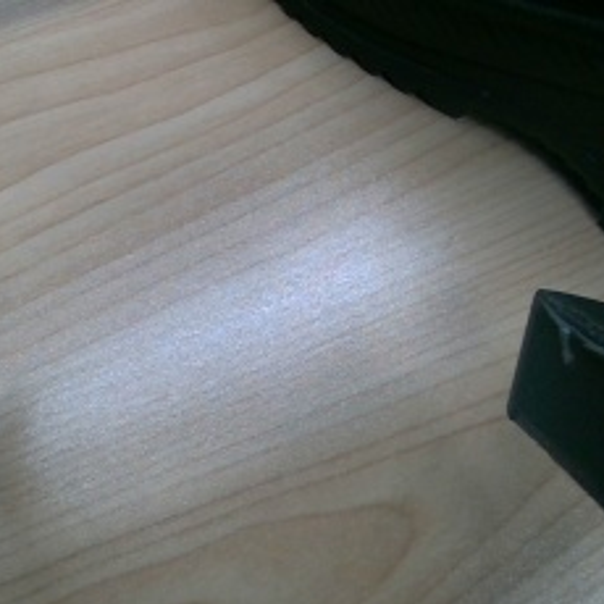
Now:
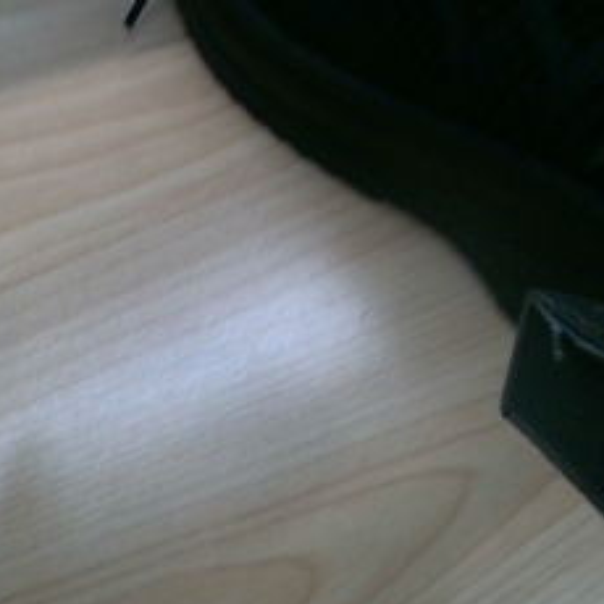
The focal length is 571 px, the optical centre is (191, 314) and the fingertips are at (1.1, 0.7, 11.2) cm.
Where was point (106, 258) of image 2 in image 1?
[160, 189]
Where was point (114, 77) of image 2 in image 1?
out of view
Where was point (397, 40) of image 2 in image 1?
out of view
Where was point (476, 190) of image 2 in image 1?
[585, 87]
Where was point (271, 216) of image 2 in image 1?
[339, 137]
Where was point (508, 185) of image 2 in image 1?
out of view
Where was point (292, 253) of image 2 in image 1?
[365, 176]
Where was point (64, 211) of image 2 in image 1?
[111, 140]
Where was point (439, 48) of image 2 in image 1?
out of view
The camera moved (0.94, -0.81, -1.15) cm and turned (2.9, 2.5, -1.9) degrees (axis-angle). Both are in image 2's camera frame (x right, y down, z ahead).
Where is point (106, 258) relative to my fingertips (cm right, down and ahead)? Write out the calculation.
Same point in image 1: (160, 189)
Lens distortion: small
Without the rotation = (160, 189) rotated by (-2.9, -2.5, 1.9) degrees = (139, 217)
Disparity in y = 217 - 258 = -41 px
Pixels from centre = 217 - 314 = -97 px
Depth = (focal length × move down - pixels from centre × move ahead) / disparity = (571 × (-0.81) - (-97) × (-1.15)) / (-41) = (-462.51 - 111.55) / (-41) = -574.06 / (-41) = 14.0 cm
Right of the camera = (x - centre x) × depth / focal length = (106 - 191) × 14.0 / 571 = -2.1 cm
Down from the camera = (y - centre y) × depth / focal length = (258 - 314) × 14.0 / 571 = -1.4 cm
Offset = (right, down, depth) - fingertips = (-2.1, -1.4, 14.0) - (1.1, 0.7, 11.2) = (-3.2, -2.1, 2.8) cm
Between the fingers? no
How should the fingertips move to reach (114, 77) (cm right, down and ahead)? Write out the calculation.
Same point in image 1: out of view, so can't triangulate
Estimated depth ≈ 16.9 cm
Right of the camera = (x - centre x) × depth / focal length = (114 - 191) × 16.9 / 571 = -2.3 cm
Down from the camera = (y - centre y) × depth / focal length = (77 - 314) × 16.9 / 571 = -7.0 cm
Offset = (right, down, depth) - fingertips = (-2.3, -7.0, 16.9) - (1.1, 0.7, 11.2) = (-3.4, -7.7, 5.7) cm
Between the fingers? no
